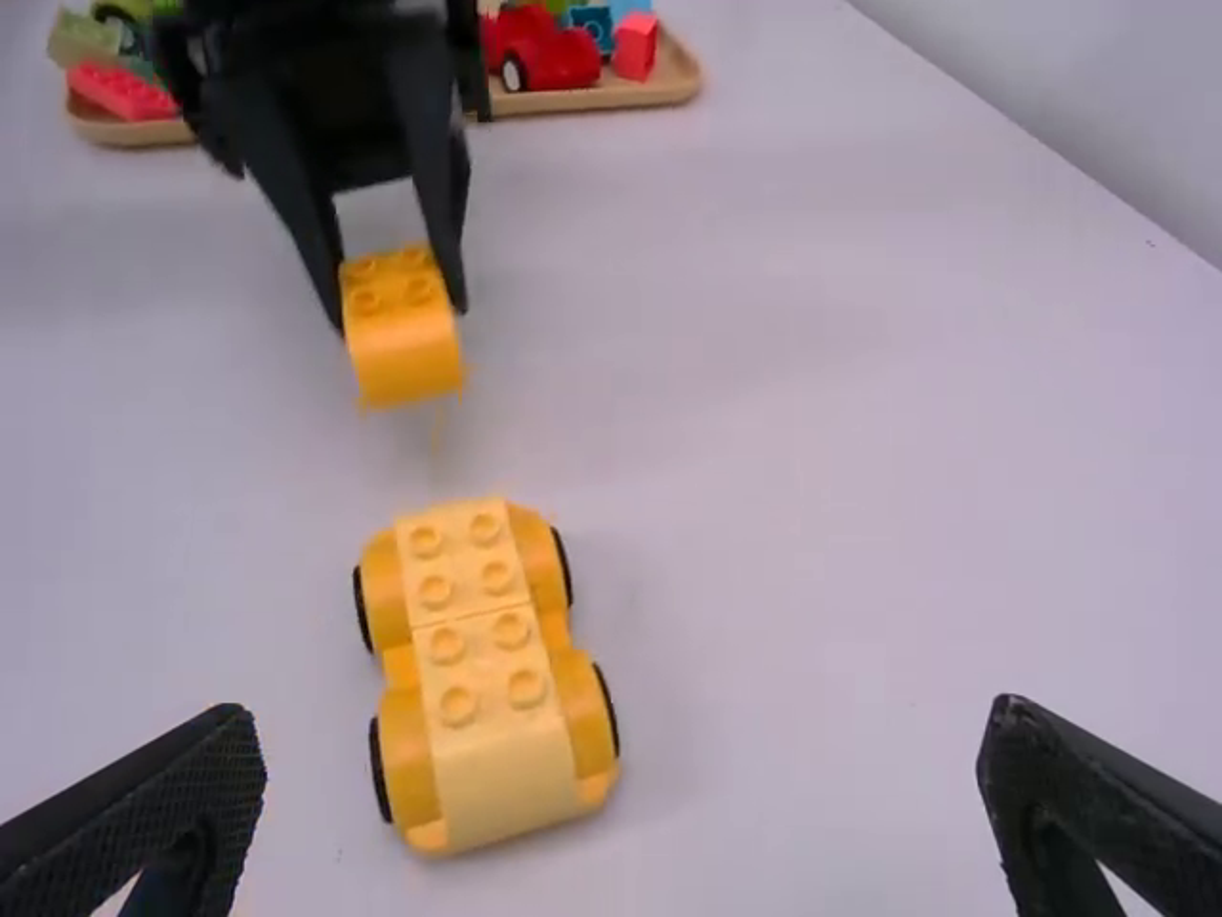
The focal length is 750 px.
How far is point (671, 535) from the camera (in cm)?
26.3
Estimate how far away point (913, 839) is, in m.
0.202
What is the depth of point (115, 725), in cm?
20.8
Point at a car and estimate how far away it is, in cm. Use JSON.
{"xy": [537, 56], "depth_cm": 45.5}
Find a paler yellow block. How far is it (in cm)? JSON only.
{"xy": [401, 329], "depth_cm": 21.9}
